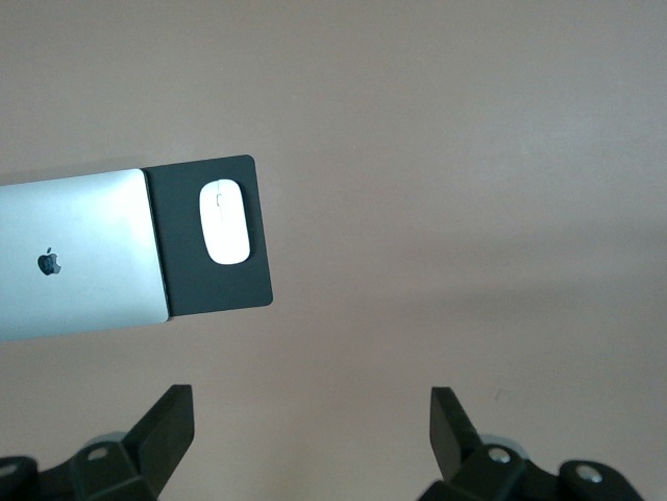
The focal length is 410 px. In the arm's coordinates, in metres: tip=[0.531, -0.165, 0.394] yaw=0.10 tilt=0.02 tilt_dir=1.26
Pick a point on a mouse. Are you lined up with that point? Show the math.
Mouse: at (226, 221)
Going straight down, the gripper lands at: (328, 279)
Offset right in the picture ~ -0.133 m
Offset up in the picture ~ 0.083 m
Picture right, in the arm's axes = (cos(yaw), sin(yaw)) = (cos(0.10), sin(0.10)) = (0.995, 0.100)
Picture up, in the arm's axes = (-sin(yaw), cos(yaw)) = (-0.100, 0.995)
Move = offset right * picture right + offset up * picture up = -0.133 * (0.995, 0.100) + 0.083 * (-0.100, 0.995) = (-0.141, 0.069) m
Target = tip + move = (0.531, -0.165) + (-0.141, 0.069) = (0.390, -0.096) m
Length of the move = sqrt((-0.141)**2 + 0.069**2) = 0.157 m
Lined up (within 0.02 m)? 0.157 >= 0.02, so no
